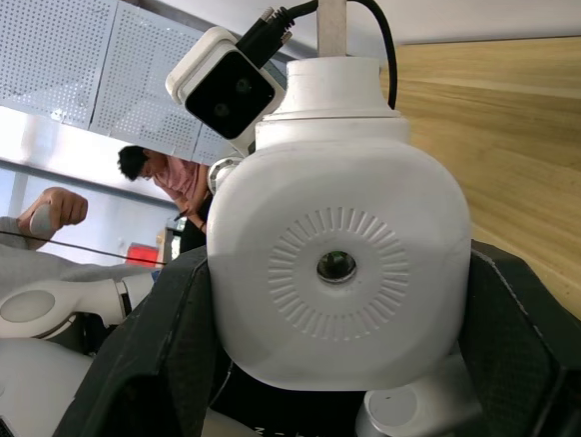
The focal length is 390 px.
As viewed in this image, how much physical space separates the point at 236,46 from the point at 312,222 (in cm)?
17.0

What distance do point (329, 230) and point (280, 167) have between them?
0.016m

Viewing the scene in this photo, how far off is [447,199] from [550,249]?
1.039 feet

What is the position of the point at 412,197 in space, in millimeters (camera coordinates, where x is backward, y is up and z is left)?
(-77, 4, -24)

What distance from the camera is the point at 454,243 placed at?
0.261 ft

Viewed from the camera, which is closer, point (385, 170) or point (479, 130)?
point (385, 170)

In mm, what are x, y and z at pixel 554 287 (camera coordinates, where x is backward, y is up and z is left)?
(-318, -58, -221)

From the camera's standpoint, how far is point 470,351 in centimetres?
8.4

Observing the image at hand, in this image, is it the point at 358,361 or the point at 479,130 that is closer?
the point at 358,361

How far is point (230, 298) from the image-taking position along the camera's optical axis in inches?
3.26

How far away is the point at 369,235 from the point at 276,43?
0.575 feet

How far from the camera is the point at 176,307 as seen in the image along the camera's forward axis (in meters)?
0.069

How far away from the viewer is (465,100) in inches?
18.65

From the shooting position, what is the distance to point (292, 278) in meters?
0.082

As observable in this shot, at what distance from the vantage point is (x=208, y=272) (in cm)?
8.6

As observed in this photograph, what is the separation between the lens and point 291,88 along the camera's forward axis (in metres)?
0.090

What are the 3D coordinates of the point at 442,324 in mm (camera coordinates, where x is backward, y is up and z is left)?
(-83, -23, -33)

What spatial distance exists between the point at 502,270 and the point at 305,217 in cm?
4.0

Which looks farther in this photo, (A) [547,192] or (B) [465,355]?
(A) [547,192]

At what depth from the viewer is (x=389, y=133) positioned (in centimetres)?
8.3
